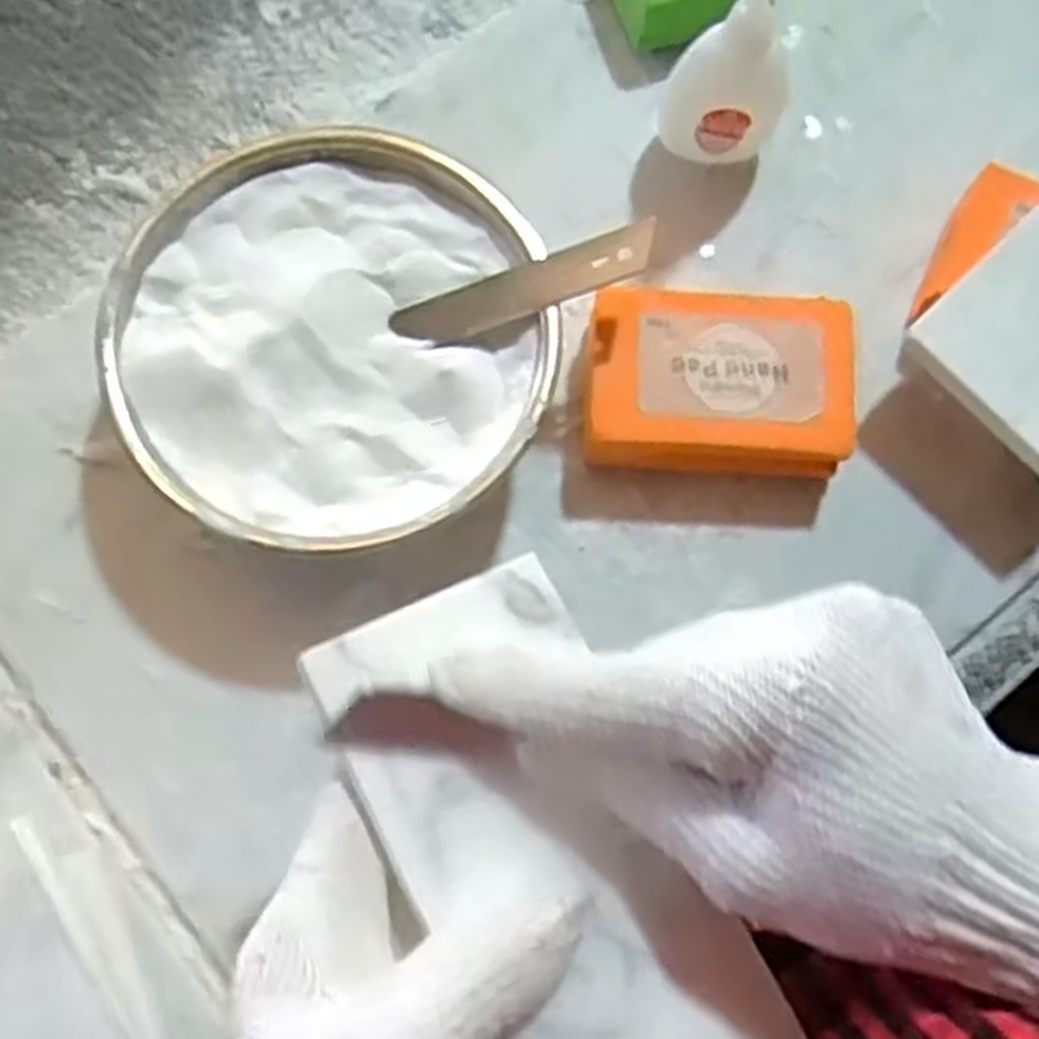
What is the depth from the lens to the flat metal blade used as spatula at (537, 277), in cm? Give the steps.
Edge pixels: (391, 330), (654, 232)
True size parallel to the image plane ≈ 9.5 cm
Apparent size = √((654 − 391)² + (330 − 232)²) = 281 px
Focal length ≈ 1090 px
Depth = focal length × true size / apparent size = 1090 × 9.5 / 281 = 36.9 cm
